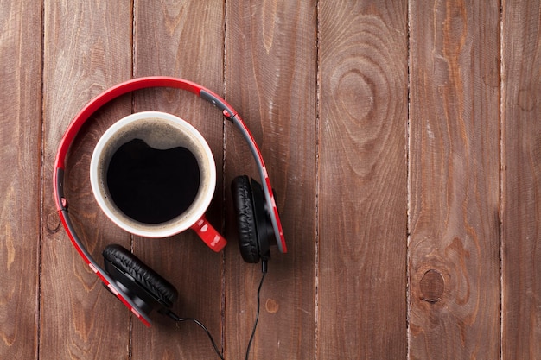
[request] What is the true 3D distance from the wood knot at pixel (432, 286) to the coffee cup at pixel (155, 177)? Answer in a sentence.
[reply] The direct distance between the wood knot at pixel (432, 286) and the coffee cup at pixel (155, 177) works out to 231mm.
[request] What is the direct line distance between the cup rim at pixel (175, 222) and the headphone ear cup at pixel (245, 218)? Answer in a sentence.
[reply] The Euclidean distance from the cup rim at pixel (175, 222) to the headphone ear cup at pixel (245, 218) measures 52mm.
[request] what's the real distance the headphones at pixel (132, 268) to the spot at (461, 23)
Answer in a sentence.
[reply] Taking depth into account, the headphones at pixel (132, 268) and the spot at (461, 23) are 315mm apart.
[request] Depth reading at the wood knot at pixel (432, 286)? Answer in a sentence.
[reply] The scene depth at the wood knot at pixel (432, 286) is 577mm.
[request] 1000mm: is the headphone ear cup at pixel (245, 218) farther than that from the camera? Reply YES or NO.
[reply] NO
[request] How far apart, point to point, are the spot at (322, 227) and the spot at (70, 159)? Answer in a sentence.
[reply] The distance separating the spot at (322, 227) and the spot at (70, 159) is roughly 202mm.
